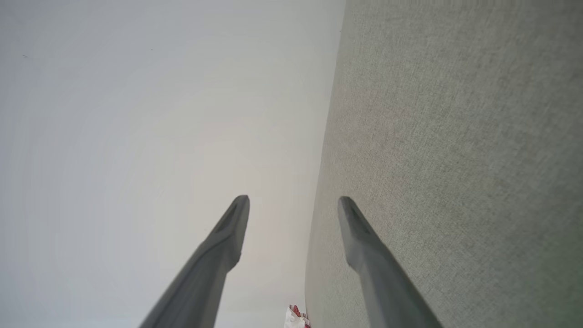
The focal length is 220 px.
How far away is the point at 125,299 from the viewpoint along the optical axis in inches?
31.25

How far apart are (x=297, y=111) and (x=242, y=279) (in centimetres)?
60.5

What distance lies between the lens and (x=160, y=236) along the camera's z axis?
2.254 ft

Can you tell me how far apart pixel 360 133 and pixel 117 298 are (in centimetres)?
101.9

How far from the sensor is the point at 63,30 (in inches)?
17.70

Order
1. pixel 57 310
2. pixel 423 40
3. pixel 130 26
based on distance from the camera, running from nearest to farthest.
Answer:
pixel 423 40
pixel 130 26
pixel 57 310

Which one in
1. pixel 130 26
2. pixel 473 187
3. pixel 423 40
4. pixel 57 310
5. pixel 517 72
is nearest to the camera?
pixel 517 72

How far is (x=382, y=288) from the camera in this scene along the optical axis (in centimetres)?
6.6

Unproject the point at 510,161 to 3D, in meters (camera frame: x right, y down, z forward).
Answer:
(0.103, -0.001, 0.104)

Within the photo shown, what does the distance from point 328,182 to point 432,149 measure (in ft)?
0.756

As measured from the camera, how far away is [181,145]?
594mm

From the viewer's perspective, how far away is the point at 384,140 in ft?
0.665

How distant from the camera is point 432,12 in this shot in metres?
0.145

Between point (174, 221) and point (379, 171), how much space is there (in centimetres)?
65.3

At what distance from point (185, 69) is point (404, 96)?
1.656ft

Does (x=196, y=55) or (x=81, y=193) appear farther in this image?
(x=81, y=193)

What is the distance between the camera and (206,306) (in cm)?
6.7

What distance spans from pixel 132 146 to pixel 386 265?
67.6 centimetres

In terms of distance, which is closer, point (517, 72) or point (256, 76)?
point (517, 72)

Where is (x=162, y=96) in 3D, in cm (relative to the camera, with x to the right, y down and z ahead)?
(-30.7, -16.1, 53.7)

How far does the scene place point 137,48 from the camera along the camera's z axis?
48.3cm

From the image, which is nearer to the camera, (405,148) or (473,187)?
(473,187)

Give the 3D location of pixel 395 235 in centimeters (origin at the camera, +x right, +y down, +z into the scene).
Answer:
(8.8, 6.1, 19.1)
